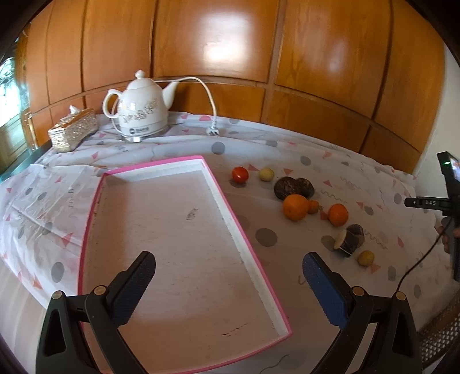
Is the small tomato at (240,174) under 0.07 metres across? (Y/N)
Y
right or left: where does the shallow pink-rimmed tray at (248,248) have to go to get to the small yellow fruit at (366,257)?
right
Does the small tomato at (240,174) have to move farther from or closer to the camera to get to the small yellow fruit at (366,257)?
closer
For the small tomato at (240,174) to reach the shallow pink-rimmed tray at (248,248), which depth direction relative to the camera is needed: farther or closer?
closer
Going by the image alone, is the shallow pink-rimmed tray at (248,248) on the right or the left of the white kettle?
right
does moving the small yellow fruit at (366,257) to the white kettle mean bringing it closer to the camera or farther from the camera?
farther
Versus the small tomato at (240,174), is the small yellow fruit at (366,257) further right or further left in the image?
right
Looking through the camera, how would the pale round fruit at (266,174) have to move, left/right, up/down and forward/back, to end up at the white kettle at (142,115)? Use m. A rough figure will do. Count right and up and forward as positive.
[-0.29, +0.17, +0.06]
